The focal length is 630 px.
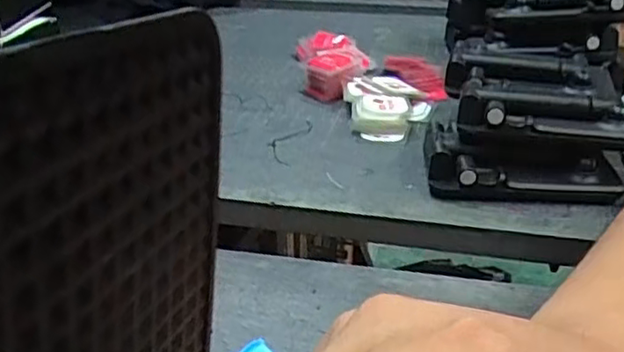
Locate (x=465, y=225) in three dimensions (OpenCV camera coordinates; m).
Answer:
(0.082, 0.026, 0.335)

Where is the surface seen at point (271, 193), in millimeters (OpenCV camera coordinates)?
(-24, 10, 365)

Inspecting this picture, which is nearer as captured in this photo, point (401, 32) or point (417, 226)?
point (417, 226)

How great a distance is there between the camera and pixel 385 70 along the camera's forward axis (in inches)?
20.37

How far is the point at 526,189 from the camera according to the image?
1.144ft

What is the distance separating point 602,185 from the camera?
1.132 ft

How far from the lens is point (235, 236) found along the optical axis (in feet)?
1.225

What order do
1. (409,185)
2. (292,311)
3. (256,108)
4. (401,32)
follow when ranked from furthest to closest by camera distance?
(401,32) → (256,108) → (409,185) → (292,311)

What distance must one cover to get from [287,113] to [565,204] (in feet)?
0.692

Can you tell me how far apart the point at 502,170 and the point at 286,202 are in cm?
12.4

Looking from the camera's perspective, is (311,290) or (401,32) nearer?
(311,290)

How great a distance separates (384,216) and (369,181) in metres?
0.040

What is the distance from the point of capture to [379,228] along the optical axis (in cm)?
34.6

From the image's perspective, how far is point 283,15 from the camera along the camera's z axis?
0.748 metres

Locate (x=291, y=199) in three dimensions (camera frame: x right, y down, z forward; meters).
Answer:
(-0.012, 0.013, 0.361)

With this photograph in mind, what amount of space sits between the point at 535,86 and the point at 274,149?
6.88 inches

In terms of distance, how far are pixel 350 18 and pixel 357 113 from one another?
0.307m

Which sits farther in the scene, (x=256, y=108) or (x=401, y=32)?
(x=401, y=32)

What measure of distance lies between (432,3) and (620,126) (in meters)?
0.477

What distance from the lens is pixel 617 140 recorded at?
33.9 cm

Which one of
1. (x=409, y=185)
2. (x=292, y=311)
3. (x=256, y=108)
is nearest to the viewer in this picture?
(x=292, y=311)

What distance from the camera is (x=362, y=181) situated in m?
0.378

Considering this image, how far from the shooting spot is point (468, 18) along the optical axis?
1.812 feet
